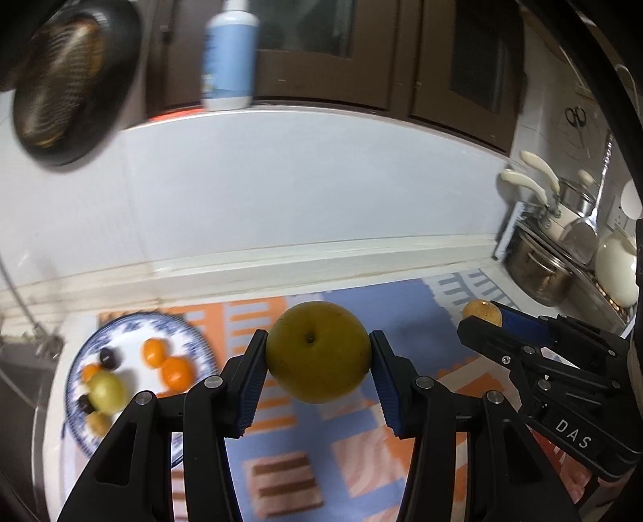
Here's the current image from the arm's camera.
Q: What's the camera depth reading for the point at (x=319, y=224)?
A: 34.1 cm
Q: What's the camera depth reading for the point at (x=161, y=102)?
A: 21.9 cm
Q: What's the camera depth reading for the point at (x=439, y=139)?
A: 30.1 cm
